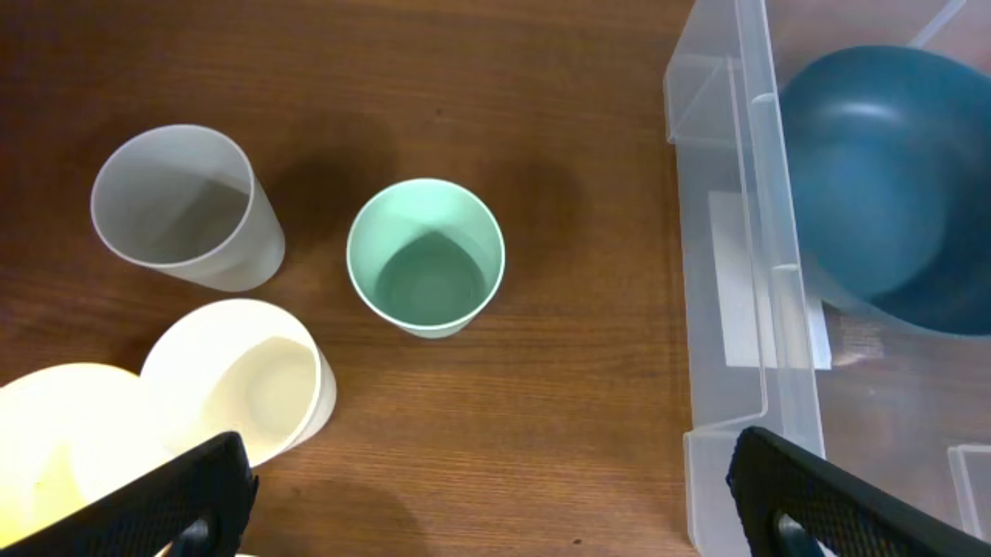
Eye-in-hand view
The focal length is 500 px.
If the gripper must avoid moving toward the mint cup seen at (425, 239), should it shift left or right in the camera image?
right
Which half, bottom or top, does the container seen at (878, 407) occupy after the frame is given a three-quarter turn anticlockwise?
bottom
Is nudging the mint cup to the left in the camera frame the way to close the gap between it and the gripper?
no
